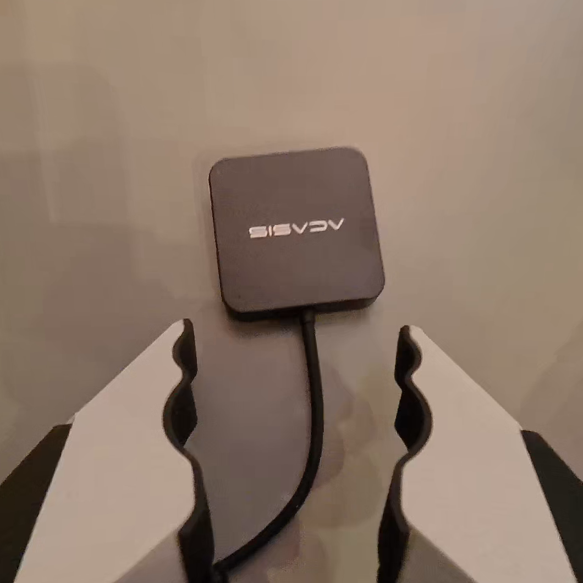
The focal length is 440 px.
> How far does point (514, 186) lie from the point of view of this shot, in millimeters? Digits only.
194
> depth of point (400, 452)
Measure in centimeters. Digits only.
16.0
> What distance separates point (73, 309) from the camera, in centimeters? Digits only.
17.3
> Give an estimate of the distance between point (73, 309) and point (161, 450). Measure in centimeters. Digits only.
11.2
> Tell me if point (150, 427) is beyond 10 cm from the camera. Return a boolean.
False
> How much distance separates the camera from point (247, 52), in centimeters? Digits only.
20.9
